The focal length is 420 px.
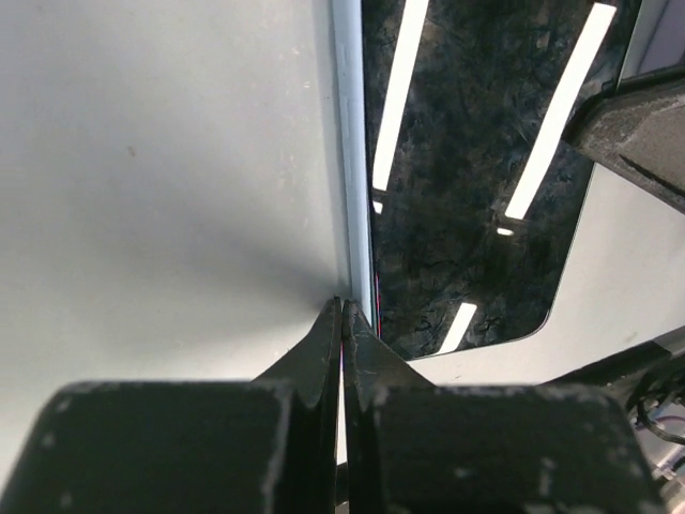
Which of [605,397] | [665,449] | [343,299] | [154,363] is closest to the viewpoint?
[605,397]

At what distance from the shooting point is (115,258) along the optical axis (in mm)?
105

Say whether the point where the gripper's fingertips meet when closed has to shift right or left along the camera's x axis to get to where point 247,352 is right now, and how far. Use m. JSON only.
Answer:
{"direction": "left", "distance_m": 0.032}

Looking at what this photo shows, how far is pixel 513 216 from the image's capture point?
0.158m

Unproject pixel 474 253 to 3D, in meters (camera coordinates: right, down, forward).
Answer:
(0.050, -0.003, 0.161)

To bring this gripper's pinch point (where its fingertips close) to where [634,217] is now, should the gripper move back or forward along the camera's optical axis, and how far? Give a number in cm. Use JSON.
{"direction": "forward", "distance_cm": 6.8}

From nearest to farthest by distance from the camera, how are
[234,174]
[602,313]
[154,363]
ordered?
[234,174]
[154,363]
[602,313]

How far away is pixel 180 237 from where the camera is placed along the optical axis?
0.110m

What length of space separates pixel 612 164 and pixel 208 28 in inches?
4.38

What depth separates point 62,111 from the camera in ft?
0.275

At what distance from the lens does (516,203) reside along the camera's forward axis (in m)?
0.154

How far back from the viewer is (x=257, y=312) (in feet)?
0.448

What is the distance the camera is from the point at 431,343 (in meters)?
0.183

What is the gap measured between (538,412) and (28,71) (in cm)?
10.0

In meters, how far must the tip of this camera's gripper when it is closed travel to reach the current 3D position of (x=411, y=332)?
0.040

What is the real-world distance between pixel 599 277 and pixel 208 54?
0.237m

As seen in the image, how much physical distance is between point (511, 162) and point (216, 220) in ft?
0.323

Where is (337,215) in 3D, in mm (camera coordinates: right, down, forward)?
(-3, -14, 130)

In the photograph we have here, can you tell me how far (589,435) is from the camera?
0.103 ft

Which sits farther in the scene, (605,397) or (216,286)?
(216,286)

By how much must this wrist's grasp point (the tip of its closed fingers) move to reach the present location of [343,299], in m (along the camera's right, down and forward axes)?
(0.001, -0.004, 0.002)

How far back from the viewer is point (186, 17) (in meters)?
0.085

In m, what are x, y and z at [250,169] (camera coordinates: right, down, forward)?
(-0.025, -0.024, 0.109)

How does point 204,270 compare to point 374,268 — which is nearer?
point 204,270

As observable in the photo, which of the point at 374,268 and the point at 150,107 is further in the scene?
the point at 374,268

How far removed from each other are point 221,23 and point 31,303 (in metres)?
0.081

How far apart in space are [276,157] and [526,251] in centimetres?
11.4
